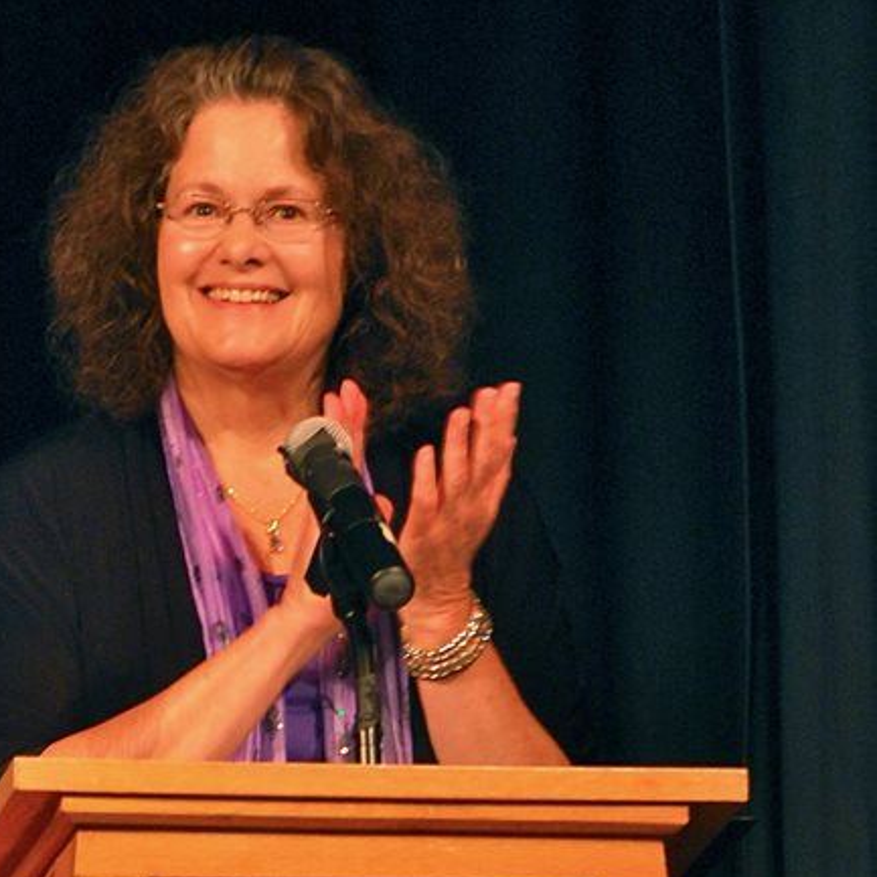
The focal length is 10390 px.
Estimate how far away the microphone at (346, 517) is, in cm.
732.4
